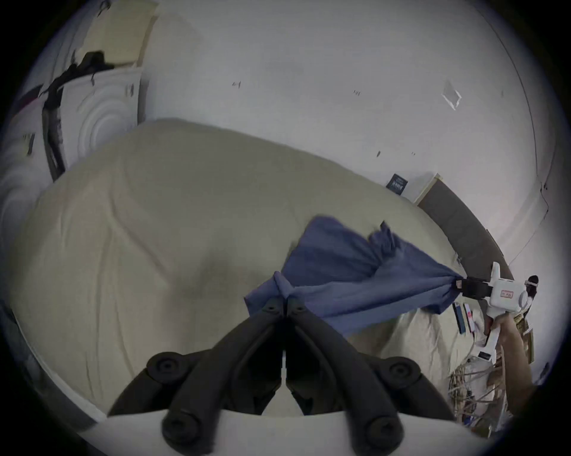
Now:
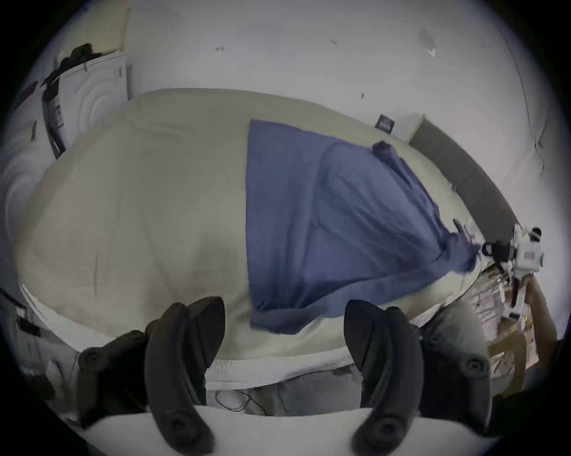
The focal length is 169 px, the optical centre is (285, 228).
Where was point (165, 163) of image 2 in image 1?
[138, 261]
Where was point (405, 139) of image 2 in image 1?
[415, 199]
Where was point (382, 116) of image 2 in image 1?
[395, 175]
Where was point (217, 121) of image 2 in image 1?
[209, 193]
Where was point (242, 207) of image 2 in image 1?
hidden
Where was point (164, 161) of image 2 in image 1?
[137, 259]
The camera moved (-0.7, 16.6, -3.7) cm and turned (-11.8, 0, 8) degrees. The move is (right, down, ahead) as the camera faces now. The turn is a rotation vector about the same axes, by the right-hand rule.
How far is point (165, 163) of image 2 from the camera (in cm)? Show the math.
Same point in image 1: (138, 261)
Lens distortion: too large to triangulate
Estimated depth ≈ 24.8 cm
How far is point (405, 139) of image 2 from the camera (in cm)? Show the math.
Same point in image 1: (415, 199)
Lens distortion: too large to triangulate
Estimated depth ≈ 113.3 cm
